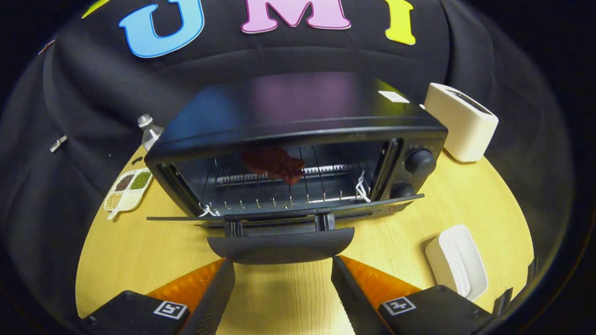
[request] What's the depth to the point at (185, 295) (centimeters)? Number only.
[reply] 8
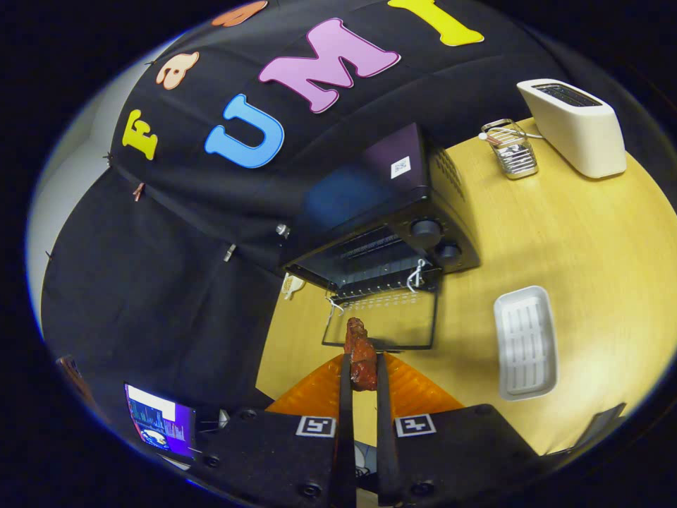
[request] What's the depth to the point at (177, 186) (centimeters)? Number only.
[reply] 93
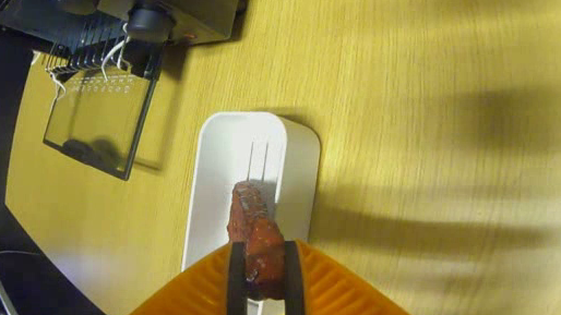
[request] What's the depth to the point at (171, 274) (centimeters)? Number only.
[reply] 32
